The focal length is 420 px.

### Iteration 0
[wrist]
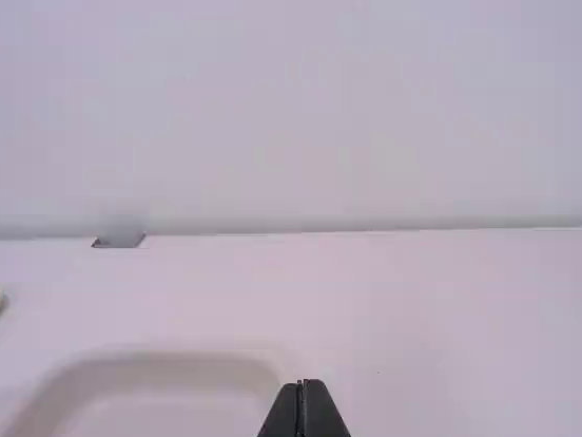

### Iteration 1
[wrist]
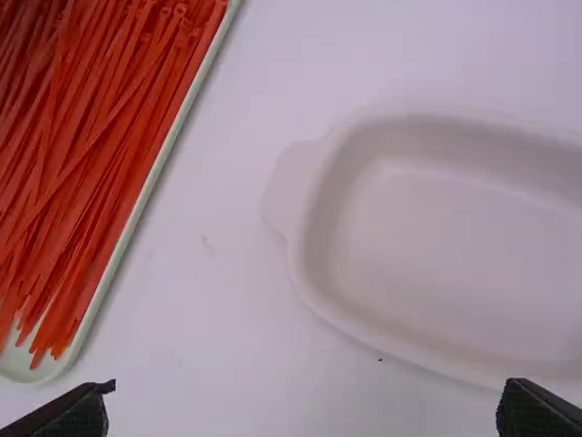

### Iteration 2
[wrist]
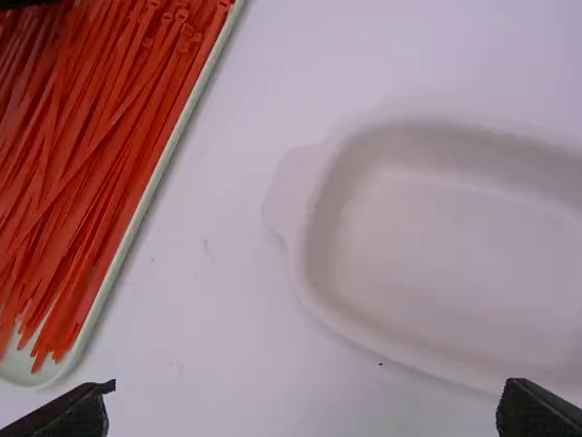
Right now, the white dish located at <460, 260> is 0.190 m from the gripper tips.
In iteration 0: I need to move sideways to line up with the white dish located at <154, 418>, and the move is 0.115 m left.
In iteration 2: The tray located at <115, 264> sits 0.289 m from the camera.
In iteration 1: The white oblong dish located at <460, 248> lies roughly 0.192 m from the fingertips.
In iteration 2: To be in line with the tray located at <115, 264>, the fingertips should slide 0.133 m left.
